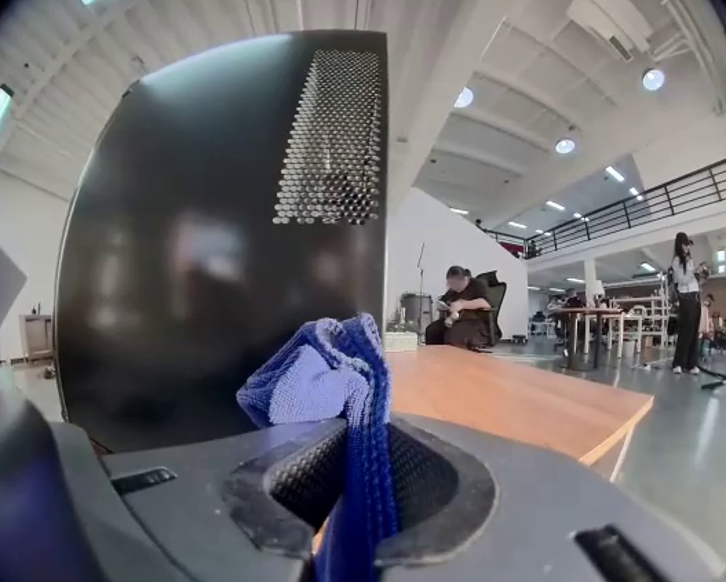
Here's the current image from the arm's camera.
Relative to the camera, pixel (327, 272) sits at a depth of 13 cm.
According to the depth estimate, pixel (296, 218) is 13 cm from the camera.
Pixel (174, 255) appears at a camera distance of 12 cm.
